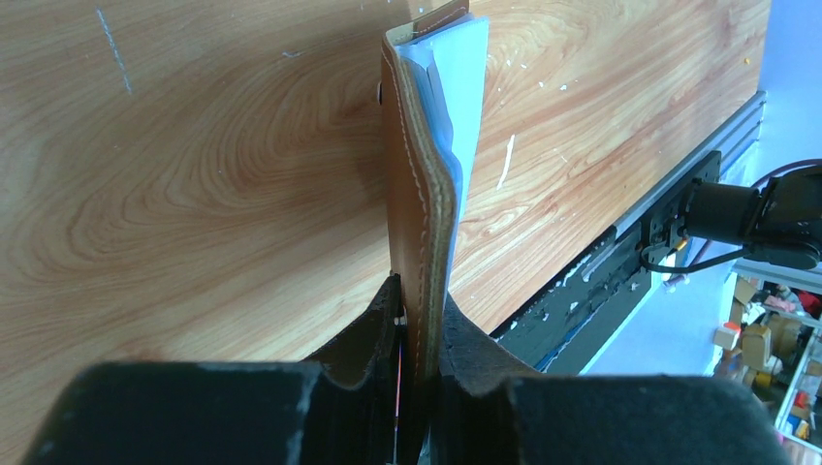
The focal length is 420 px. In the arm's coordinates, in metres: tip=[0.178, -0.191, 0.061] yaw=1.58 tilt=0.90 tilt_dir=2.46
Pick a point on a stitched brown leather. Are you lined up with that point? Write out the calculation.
Stitched brown leather: at (435, 217)
Where the gripper would land if it went straight down: (337, 251)
Gap right in the picture: about -0.035 m (as if seen from straight overhead; perspective puts the point's pixel right of the landing spot)
Gap up in the picture: about 0.037 m
Picture right, in the arm's axes = (cos(yaw), sin(yaw)) = (cos(1.58), sin(1.58)) = (-0.009, 1.000)
Picture up, in the arm's axes = (-sin(yaw), cos(yaw)) = (-1.000, -0.009)
Move = gap right * picture right + gap up * picture up = -0.035 * (-0.009, 1.000) + 0.037 * (-1.000, -0.009) = (-0.037, -0.035) m
Target = tip + move = (0.178, -0.191) + (-0.037, -0.035) = (0.141, -0.226) m
Length of the move = sqrt((-0.037)^2 + (-0.035)^2) = 0.051 m
Lined up (within 0.02 m)? 0.051 >= 0.02, so no
